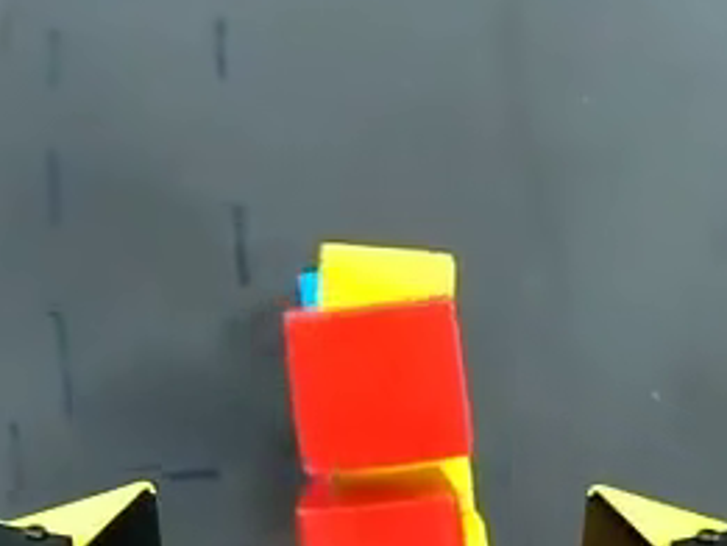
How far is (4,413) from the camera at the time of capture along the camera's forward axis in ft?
0.716

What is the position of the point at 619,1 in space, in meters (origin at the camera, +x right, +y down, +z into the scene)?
(0.124, -0.132, 0.243)

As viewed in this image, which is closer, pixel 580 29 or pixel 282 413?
pixel 282 413

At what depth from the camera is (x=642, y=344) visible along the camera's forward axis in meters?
0.220

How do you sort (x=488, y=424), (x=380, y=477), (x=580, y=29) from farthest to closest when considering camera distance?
1. (x=580, y=29)
2. (x=488, y=424)
3. (x=380, y=477)

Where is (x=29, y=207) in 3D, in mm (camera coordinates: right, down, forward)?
(-149, -30, 231)

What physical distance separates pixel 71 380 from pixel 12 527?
0.528 ft

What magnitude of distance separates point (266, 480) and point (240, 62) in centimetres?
17.4

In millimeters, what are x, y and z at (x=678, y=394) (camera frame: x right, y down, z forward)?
(132, 50, 217)

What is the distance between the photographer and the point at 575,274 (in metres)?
0.225

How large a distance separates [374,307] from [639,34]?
0.729 ft

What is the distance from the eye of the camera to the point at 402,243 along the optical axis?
22.7 centimetres

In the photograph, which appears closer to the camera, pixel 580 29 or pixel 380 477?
pixel 380 477

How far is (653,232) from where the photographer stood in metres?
0.227

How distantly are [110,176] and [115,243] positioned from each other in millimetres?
30

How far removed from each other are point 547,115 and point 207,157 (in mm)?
143

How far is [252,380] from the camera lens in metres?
0.220

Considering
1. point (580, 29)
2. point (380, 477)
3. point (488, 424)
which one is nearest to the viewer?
point (380, 477)

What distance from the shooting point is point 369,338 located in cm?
10.4

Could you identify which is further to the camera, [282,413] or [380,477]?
[282,413]

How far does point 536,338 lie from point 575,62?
0.124 meters

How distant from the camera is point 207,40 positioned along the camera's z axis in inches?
9.49

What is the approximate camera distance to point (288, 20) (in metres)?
0.242
